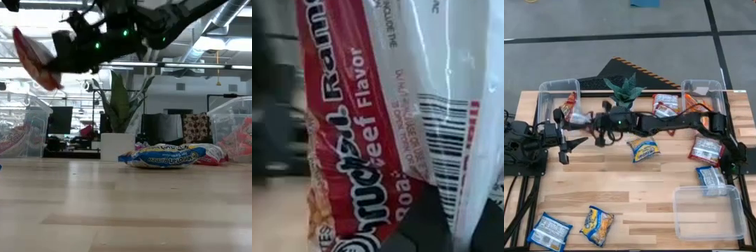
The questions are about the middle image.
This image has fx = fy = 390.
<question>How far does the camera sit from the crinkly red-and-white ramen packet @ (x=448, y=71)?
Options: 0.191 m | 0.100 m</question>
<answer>0.100 m</answer>
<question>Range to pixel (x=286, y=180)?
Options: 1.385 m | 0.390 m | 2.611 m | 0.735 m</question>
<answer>0.390 m</answer>
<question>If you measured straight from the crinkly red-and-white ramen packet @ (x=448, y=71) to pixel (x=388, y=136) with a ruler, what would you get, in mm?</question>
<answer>25 mm</answer>
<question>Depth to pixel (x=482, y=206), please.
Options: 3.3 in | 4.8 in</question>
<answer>3.3 in</answer>
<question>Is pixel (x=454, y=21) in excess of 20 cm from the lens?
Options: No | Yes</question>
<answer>No</answer>
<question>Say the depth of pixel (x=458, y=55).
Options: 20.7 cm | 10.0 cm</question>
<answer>10.0 cm</answer>
